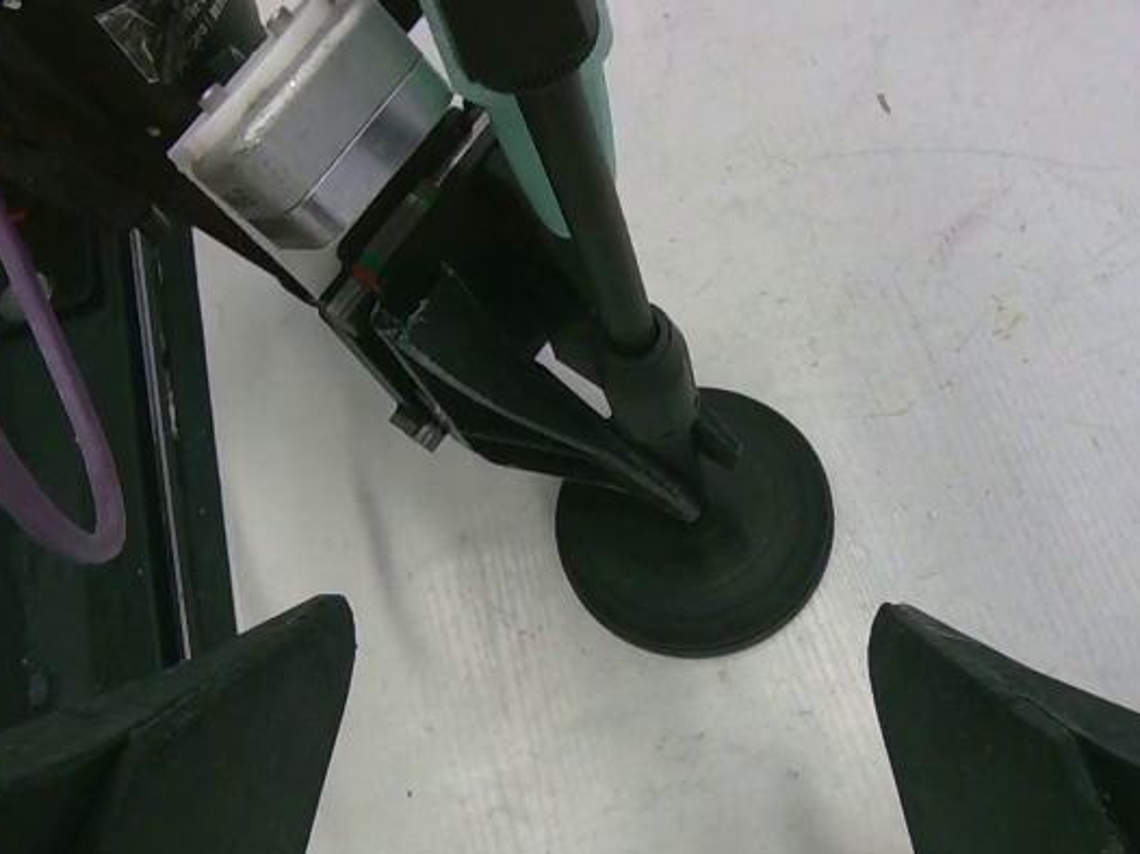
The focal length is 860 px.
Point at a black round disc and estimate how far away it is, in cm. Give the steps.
Position in the image: (705, 586)
Endpoints: (590, 611), (817, 459)
Size in the image = √((817 − 590)² + (611 − 459)²) = 273 px
Actual size ≈ 10.7 cm
Distance from the camera = focal length × actual size ÷ size in the image = 860 × 10.7 ÷ 273 = 33.7 cm
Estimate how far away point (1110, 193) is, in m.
0.358
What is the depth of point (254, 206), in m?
0.159
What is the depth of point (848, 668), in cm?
31.5
